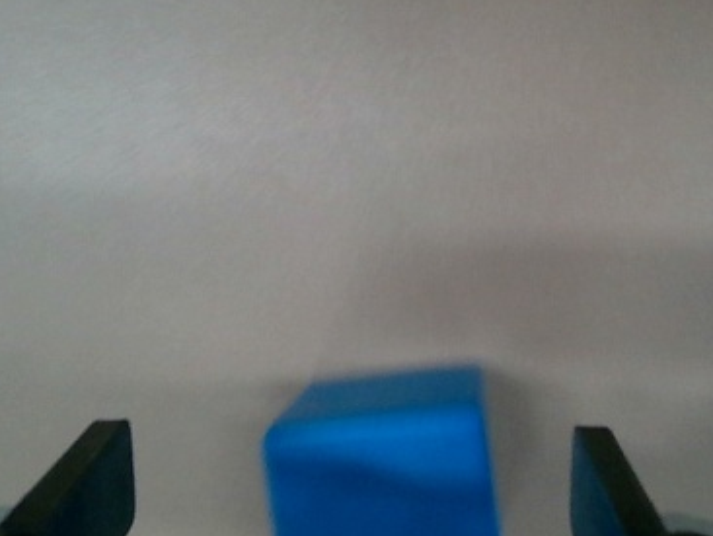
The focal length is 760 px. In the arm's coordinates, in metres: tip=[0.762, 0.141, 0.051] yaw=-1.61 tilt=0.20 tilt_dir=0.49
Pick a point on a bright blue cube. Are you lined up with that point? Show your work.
Bright blue cube: at (388, 499)
Going straight down, the gripper lands at: (366, 432)
Offset right in the image ~ 0.005 m
Offset up in the image ~ -0.015 m
Image right, in the arm's axes = (cos(yaw), sin(yaw)) = (cos(-1.61), sin(-1.61)) = (-0.039, -0.999)
Image up, in the arm's axes = (-sin(yaw), cos(yaw)) = (0.999, -0.039)
Move = offset right * image right + offset up * image up = 0.005 * (-0.039, -0.999) + (-0.015) * (0.999, -0.039) = (-0.015, -0.004) m
Goal = tip + move = (0.762, 0.141) + (-0.015, -0.004) = (0.747, 0.137) m
Length of the move = sqrt((-0.015)**2 + (-0.004)**2) = 0.016 m
Lined up (within 0.02 m)? 0.016 < 0.02, so yes
